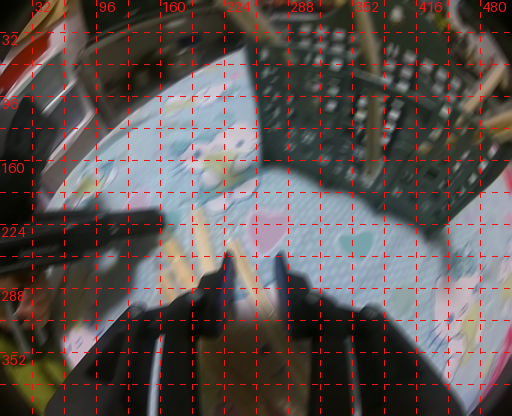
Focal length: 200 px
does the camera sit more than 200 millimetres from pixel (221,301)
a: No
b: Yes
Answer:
a
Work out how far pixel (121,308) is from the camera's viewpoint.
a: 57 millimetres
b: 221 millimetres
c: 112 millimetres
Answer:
c
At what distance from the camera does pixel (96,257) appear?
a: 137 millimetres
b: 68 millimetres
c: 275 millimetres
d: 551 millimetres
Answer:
a
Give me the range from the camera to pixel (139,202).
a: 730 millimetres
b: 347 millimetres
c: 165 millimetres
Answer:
c
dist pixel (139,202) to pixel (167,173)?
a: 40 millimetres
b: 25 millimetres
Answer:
a
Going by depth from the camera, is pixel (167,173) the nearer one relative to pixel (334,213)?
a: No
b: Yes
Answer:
a
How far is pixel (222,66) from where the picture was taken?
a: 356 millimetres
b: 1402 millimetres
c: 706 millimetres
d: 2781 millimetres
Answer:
a
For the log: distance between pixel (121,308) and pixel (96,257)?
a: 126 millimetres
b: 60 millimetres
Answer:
b
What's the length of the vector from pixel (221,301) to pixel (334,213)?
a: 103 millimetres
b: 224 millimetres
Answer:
a
